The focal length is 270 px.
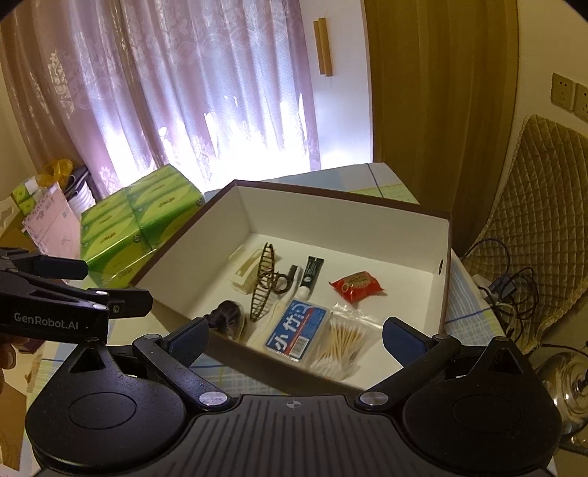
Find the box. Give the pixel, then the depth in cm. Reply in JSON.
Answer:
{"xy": [342, 206], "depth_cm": 37.7}

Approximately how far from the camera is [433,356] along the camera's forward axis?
0.07 m

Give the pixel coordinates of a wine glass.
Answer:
(573, 378)

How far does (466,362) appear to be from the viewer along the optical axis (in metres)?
0.07

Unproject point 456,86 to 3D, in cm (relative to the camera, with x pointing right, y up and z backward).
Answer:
(42.0, 43.2, -51.6)

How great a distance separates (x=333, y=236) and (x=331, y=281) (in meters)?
0.07

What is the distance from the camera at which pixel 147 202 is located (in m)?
0.48

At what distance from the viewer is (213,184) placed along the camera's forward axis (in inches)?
59.86

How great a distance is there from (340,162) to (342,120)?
20.2cm

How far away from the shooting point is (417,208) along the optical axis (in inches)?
12.88

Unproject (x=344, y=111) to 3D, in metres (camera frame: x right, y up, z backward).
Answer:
(0.164, 0.465, -0.797)

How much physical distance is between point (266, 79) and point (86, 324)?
4.651ft

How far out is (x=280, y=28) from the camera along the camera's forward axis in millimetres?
988

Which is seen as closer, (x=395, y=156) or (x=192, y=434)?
(x=192, y=434)

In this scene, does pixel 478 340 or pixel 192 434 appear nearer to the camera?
pixel 192 434

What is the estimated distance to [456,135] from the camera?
61.5cm

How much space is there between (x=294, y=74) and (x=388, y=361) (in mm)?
1354

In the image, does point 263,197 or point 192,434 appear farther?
point 263,197

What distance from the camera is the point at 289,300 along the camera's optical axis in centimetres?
39.1
